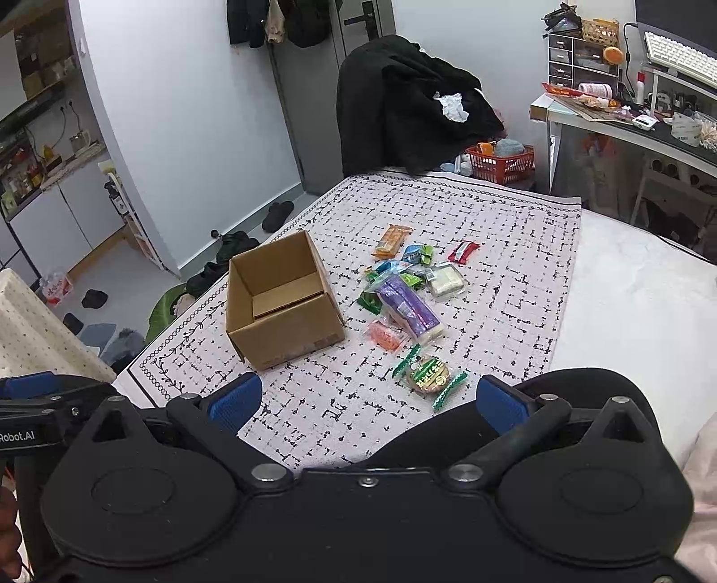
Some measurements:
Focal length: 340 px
(1) Which is closer to where the photo was taken from, the purple pack at (410, 307) or the red packet at (464, 250)?
Solution: The purple pack is the nearer one.
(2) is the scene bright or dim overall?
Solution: bright, evenly lit
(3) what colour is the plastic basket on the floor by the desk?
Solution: red
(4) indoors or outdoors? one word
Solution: indoors
